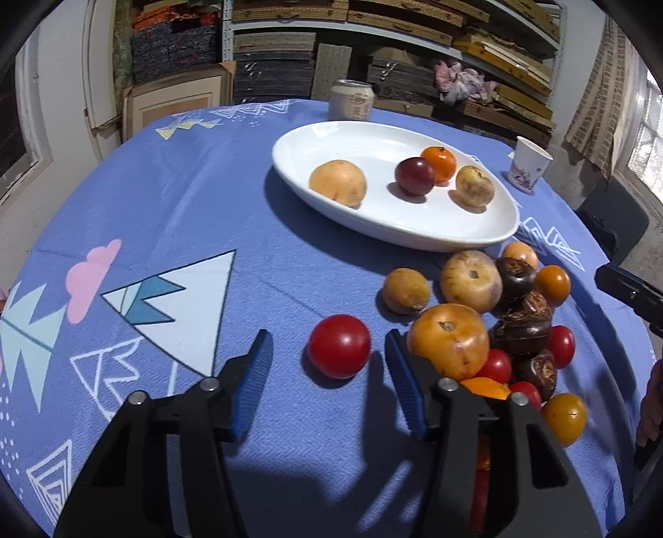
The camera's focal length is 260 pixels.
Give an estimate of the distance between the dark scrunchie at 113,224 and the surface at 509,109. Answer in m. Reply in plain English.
I can't spot any dark scrunchie.
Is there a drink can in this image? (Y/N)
Y
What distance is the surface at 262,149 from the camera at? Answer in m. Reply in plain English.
Maybe 0.290 m.
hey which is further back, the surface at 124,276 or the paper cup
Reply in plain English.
That's the paper cup.
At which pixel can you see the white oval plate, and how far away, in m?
373,136, 0.305 m
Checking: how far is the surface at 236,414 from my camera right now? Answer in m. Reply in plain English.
Close to 0.065 m.
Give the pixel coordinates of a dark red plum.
414,176
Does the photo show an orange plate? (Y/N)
N
